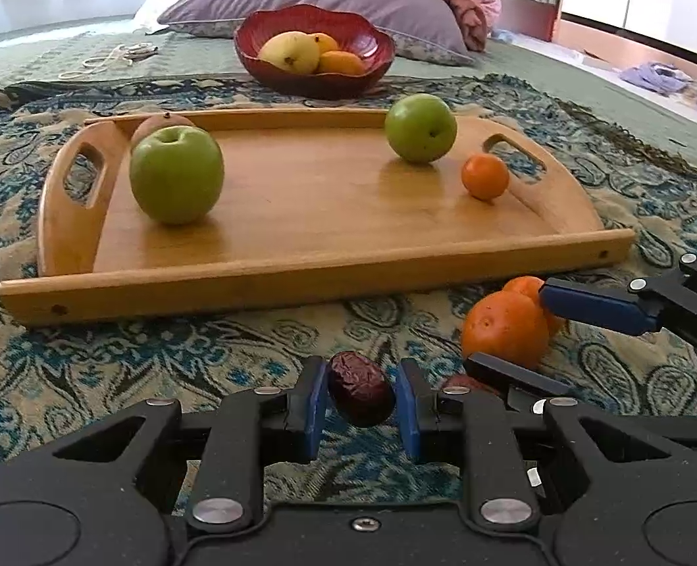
How far is the spot at 497,507 from me, looking through this camera? A rough figure will do. Don't use digits.
=> Sixty-two millimetres.
I'm wondering how far the spot at 347,514 is from the spot at 497,507. A rough figure will do. Don't use digits.
=> Twenty-one millimetres.
distance from the spot at 222,130 to the spot at 462,69? A rough figure will do. Don't use digits.
=> Six hundred twenty-six millimetres.
Estimate how far from the lens the spot at 462,69 is. A rough figure will do. Don't use digits.
=> Eight hundred sixty-six millimetres.
If you stretched a string from the spot at 386,159 straight to the spot at 501,154, how long would it be? A rough figure will do. Don't use digits.
=> One hundred thirty-four millimetres.
